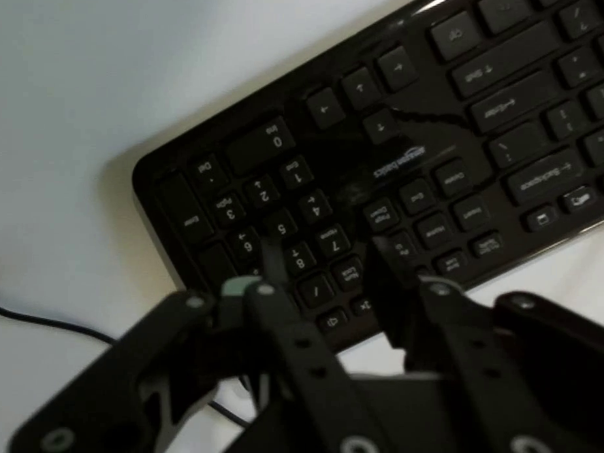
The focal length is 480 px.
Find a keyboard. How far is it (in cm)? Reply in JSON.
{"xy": [450, 138], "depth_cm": 22.8}
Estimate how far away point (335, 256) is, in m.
0.24
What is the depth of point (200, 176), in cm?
23.8
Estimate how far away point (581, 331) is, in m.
0.11
